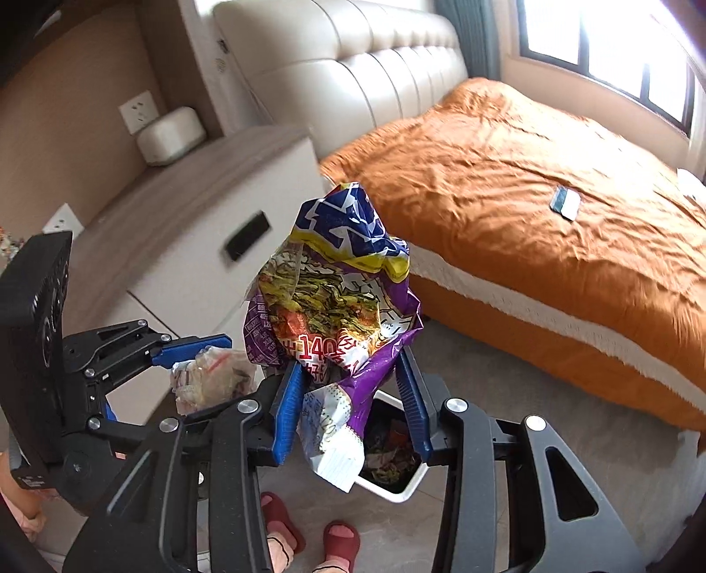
Check the photo: how much farther is the white nightstand at 185,220 than the spot at pixel 338,339? Use cm. Round it. Leave out the unit. -> 13
Is it the white box at 170,134 or the orange bed at 551,198 that's farther from the camera? -> orange bed
i need the depth for the white trash bin at 392,459
Use cm. Round it. Leave out the unit. -> 63
How far away does the spot at pixel 523,94 sit from the point where this was shot? Use cm. Round it. Leave out the unit. -> 132
